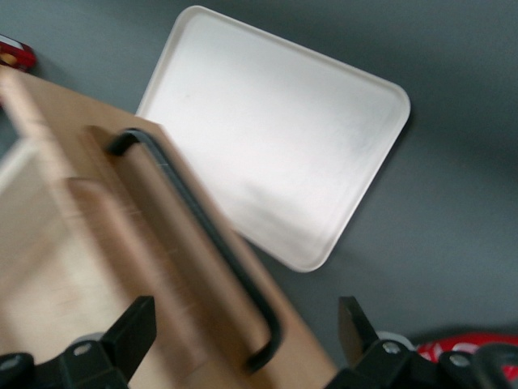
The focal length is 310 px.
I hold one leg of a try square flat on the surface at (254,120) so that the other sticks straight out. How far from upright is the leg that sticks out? Approx. 1°
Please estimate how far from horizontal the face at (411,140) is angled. Approx. 0°
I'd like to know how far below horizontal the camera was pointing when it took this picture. Approx. 70°
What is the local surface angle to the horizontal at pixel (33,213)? Approx. 54°
